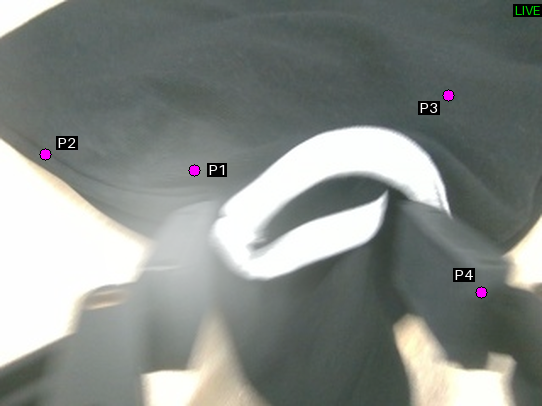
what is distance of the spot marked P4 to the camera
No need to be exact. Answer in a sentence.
It's roughly 6 centimeters from the lens.

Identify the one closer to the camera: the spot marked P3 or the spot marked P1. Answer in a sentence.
Pretty sure it's the spot marked P1.

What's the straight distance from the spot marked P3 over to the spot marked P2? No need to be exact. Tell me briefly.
approx 15 centimeters

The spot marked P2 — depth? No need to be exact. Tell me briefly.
About 13 centimeters.

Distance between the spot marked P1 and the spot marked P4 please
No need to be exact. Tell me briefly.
9 centimeters

